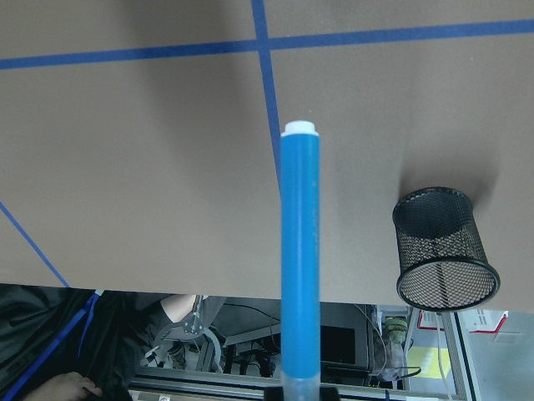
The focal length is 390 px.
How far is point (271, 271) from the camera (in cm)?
54.9
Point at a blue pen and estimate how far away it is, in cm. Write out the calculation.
Position in the image: (299, 142)
Edge pixels: (282, 261), (318, 261)
Apparent size = 318 − 282 = 36 px
Real size ≈ 1.2 cm
Distance from the camera = focal length × real size / apparent size = 390 × 1.2 / 36 = 13.0 cm
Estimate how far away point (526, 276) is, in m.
0.474
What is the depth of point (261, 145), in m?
0.395
